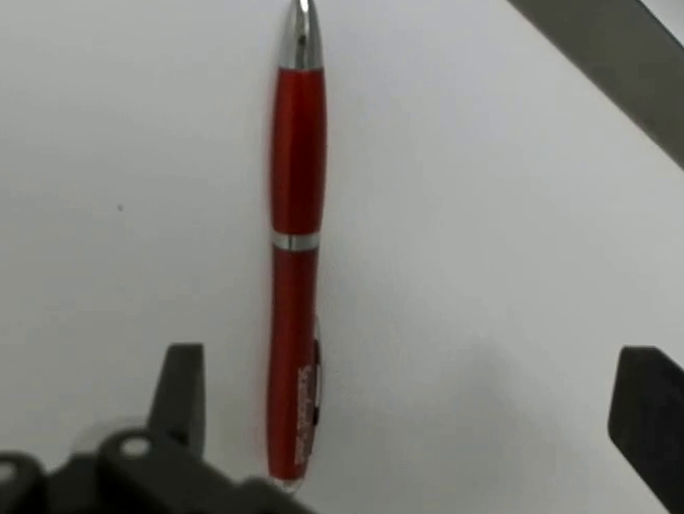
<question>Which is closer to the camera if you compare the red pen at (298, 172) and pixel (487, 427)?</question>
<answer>The red pen at (298, 172).</answer>
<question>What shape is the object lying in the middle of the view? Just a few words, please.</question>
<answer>Long, thin and tapered</answer>
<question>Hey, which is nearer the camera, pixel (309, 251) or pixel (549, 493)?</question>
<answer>Pixel (309, 251).</answer>
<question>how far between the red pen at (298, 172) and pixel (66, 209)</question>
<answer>0.055 m.</answer>
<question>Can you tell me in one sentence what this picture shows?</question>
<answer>A red pen with silver accents lies on a white surface, with parts of a black gripper visible along the bottom edge.</answer>
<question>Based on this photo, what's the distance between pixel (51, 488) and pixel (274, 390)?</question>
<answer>0.095 m.</answer>
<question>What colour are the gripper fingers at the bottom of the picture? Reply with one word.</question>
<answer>Black</answer>
